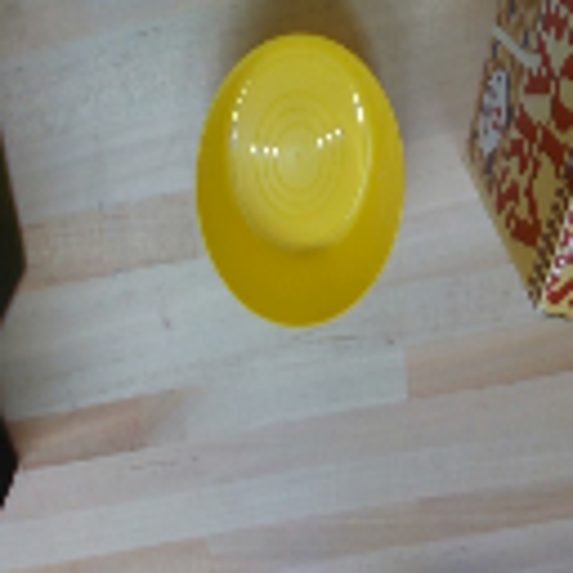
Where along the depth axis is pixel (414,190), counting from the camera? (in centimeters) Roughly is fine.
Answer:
It's roughly 35 cm from the lens.
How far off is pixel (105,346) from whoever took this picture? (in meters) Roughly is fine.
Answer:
0.39 m or so.
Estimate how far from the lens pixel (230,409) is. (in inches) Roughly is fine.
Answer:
It's 16 in away.
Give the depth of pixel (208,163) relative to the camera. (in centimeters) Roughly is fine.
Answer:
Roughly 31 cm from the viewpoint.
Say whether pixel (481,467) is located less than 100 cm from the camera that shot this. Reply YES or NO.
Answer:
YES.
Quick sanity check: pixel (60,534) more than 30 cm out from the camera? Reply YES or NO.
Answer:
YES.
